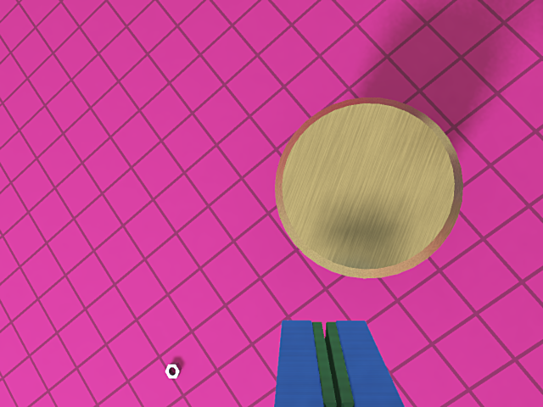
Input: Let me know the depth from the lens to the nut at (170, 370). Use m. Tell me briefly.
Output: Approximately 0.271m.
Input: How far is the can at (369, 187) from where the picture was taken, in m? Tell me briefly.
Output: Somewhere near 0.143m.
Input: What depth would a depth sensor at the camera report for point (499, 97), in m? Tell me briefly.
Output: Maybe 0.235m.
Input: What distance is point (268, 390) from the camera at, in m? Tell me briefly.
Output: Somewhere near 0.256m.
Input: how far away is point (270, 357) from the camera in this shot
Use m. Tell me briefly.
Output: It's 0.257m away.
